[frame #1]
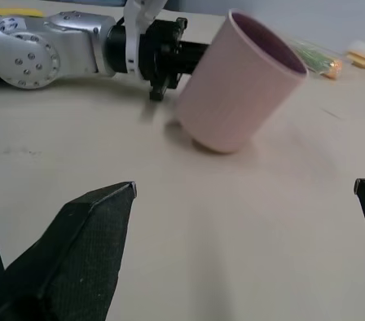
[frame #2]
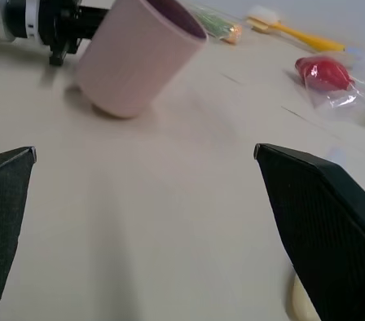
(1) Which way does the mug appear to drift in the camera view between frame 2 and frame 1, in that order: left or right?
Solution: right
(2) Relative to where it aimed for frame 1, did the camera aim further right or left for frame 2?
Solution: right
